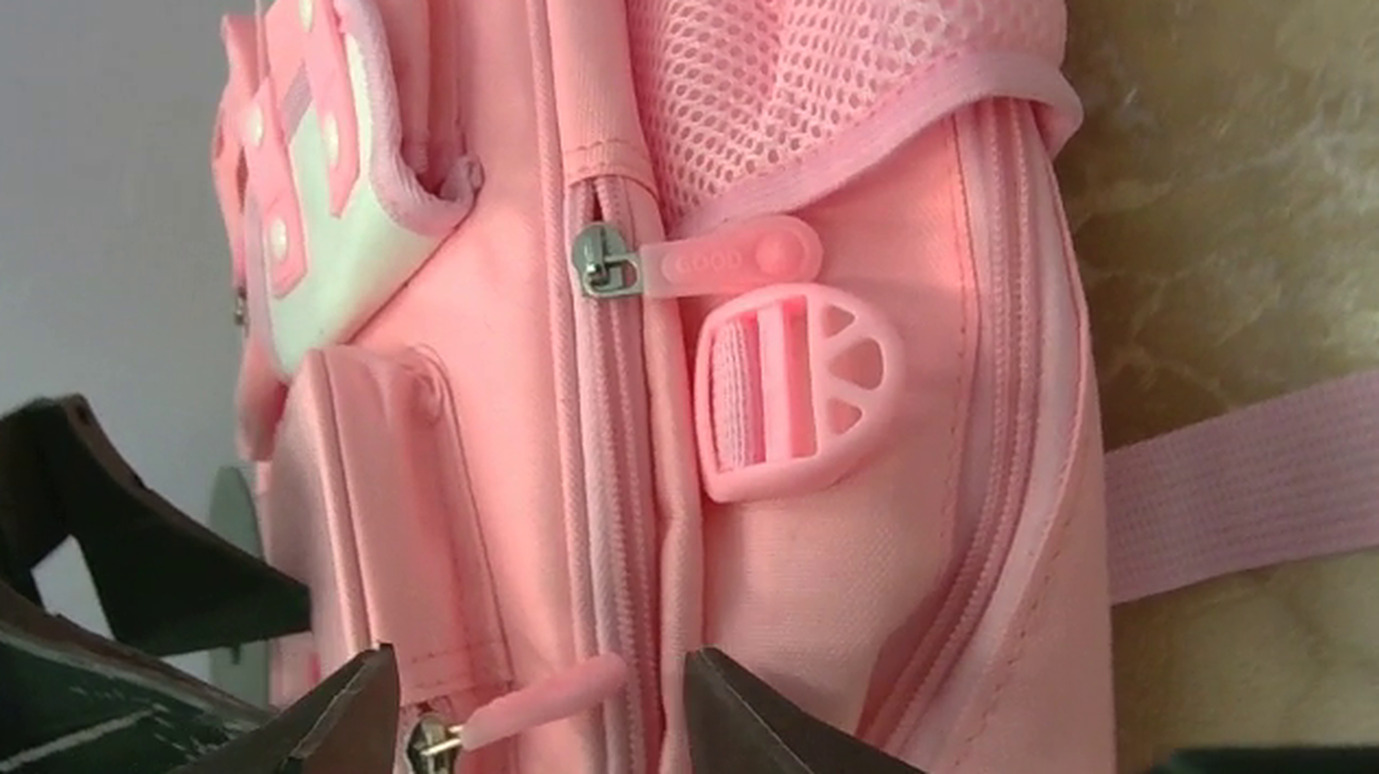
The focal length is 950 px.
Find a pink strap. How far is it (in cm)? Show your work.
Pixel: (1312, 476)
Edges: (1272, 399), (1305, 557)
Apparent size = sqrt((1305 - 1272)**2 + (557 - 399)**2) = 161 px
True size ~ 2.7 cm
Distance = focal length * true size / apparent size = 950 * 2.7 / 161 = 15.9 cm
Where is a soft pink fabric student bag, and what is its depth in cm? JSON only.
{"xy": [670, 404], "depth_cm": 16.4}
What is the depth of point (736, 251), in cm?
16.0
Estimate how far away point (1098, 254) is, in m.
0.18
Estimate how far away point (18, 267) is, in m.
0.59
